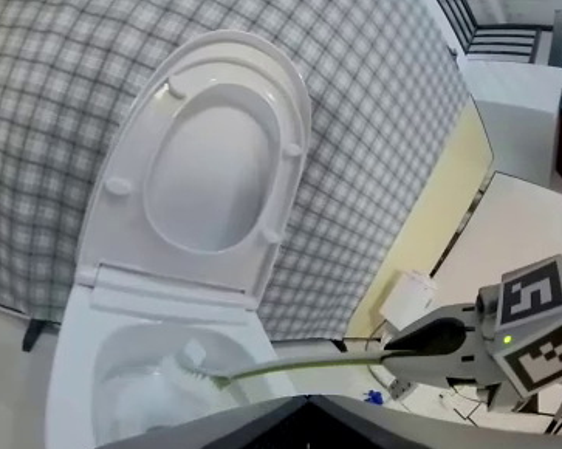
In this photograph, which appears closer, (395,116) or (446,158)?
(395,116)

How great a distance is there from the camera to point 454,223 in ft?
4.840

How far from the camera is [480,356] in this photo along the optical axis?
0.135 metres

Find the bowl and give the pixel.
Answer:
[76, 377]

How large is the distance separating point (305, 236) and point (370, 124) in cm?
50.5

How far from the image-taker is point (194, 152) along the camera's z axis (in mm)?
449

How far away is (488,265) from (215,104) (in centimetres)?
200.0

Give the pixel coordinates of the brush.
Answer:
(290, 366)

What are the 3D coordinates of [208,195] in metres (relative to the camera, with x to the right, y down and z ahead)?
(-0.147, -0.060, 0.475)

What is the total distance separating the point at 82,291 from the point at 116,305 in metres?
0.067

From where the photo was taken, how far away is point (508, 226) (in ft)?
4.471

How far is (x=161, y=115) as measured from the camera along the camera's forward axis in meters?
0.358

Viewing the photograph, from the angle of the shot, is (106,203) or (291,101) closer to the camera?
(106,203)

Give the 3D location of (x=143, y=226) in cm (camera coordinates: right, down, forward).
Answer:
(-23.3, -0.3, 37.3)

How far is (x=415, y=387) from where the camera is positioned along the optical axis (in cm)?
55.7

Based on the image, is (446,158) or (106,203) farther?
(446,158)

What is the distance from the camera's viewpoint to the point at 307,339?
1238 mm

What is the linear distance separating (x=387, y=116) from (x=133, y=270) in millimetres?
1004

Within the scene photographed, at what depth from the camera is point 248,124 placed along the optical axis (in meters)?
0.488
